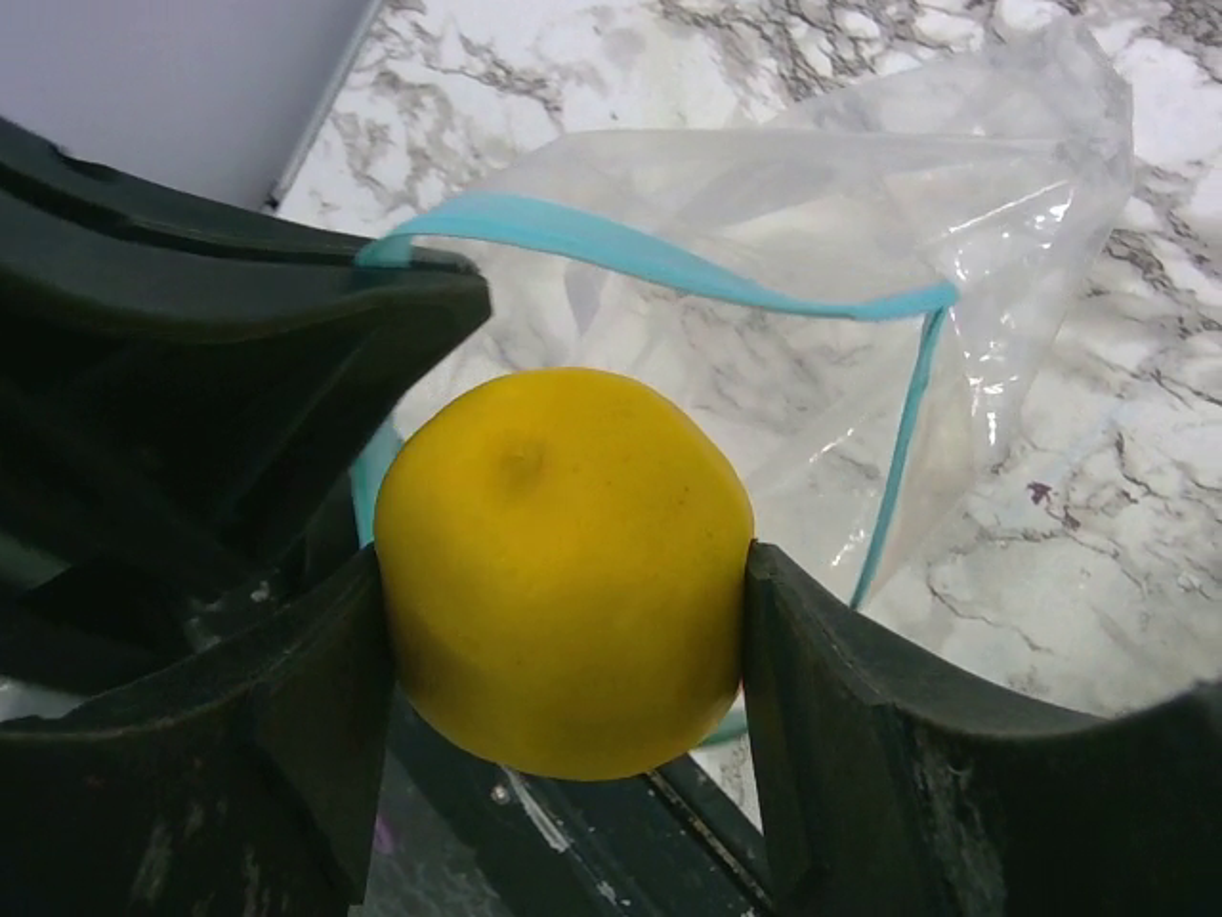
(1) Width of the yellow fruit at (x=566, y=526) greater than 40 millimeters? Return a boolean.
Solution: true
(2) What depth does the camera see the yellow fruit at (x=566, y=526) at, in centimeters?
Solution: 11.5 centimeters
